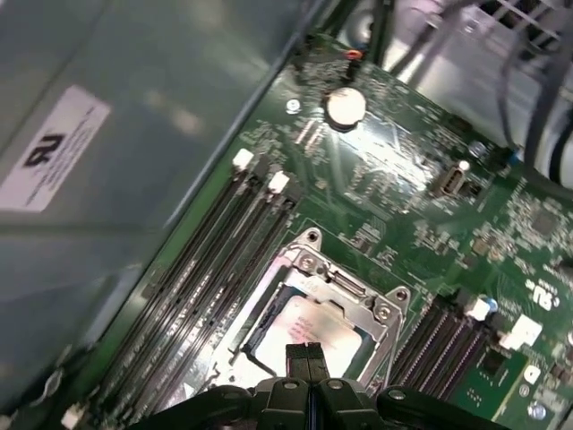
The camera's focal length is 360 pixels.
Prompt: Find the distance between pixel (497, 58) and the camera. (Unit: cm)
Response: 20.5 centimetres

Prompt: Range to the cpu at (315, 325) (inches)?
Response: 7.0 inches

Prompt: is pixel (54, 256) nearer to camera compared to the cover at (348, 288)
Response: yep

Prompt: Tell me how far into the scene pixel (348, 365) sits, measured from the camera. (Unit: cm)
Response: 17.6 centimetres

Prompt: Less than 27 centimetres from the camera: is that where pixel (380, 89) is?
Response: yep

